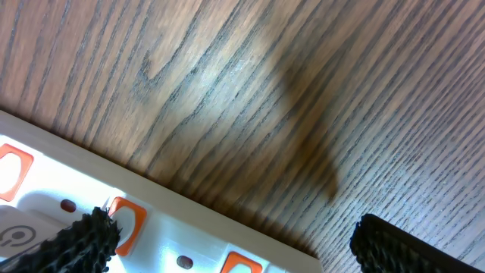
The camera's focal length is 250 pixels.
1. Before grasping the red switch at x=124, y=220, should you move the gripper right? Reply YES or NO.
NO
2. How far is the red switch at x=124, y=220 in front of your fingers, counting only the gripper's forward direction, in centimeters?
0.7 cm
